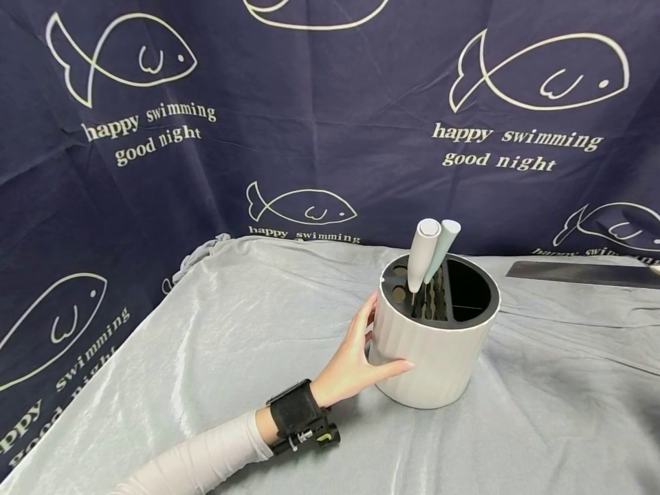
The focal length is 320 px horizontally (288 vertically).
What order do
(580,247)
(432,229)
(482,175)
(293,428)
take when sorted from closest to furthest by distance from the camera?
(432,229) → (293,428) → (482,175) → (580,247)

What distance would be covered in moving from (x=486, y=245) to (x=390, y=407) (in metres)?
0.417

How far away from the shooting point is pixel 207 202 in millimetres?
745

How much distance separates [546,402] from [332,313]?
1.232ft

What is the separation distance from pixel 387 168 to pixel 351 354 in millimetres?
353

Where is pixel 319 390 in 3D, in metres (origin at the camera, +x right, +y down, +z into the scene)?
(-0.011, 0.184, 0.376)

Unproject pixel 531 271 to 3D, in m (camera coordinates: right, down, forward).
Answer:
(0.260, 0.034, 0.386)

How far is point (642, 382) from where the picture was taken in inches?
17.65

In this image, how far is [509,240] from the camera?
2.087 ft

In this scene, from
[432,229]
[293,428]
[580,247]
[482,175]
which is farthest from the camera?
[580,247]

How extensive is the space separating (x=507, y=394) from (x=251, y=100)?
657 mm

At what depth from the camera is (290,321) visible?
59.8 cm

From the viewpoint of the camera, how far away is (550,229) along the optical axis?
1.935 ft

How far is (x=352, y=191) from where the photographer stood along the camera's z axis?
1.996 feet

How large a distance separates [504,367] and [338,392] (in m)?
0.298

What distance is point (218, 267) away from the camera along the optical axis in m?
0.727

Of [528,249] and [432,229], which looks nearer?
[432,229]

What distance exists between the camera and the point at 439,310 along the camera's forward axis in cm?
35.5

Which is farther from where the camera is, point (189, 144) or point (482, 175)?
point (189, 144)

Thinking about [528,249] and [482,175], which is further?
[528,249]

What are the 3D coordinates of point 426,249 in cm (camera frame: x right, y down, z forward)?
(10.0, 0.2, 32.1)

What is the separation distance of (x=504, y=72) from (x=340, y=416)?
0.590m

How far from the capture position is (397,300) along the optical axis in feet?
1.203
